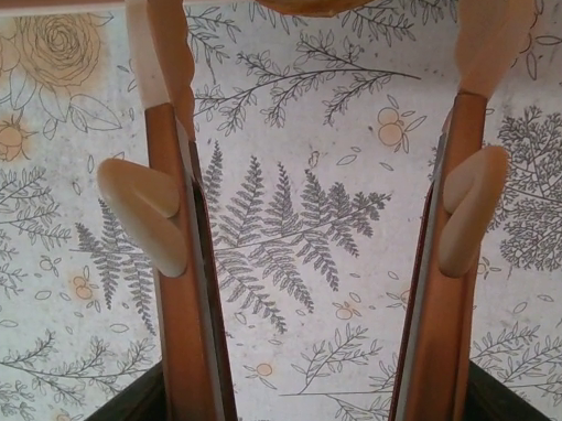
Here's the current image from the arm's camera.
Query: I need to know which is nearer the camera, the spot at (325, 144) or the spot at (177, 414).
Result: spot at (177, 414)
Query: Distance from camera: which is greater, the spot at (146, 56) or the spot at (105, 206)?
Result: spot at (105, 206)
Query: Along the viewing direction, how far away is the spot at (346, 110)? [m] Round it.
Result: 0.19
Query: What's the depth to the spot at (235, 68)? [m] Round it.
Result: 0.19
Query: Give me the depth of the spot at (242, 143). [m] Round it.
Result: 0.20
Query: In the actual world, the spot at (177, 414) is how far from the spot at (242, 143)? [m] Round it.
Result: 0.14
Query: How far does the spot at (105, 206) sit from the spot at (146, 56)? [m] Round it.
Result: 0.14
Query: Distance between the spot at (346, 110) and the spot at (235, 68) please
[m] Round it.
Result: 0.05
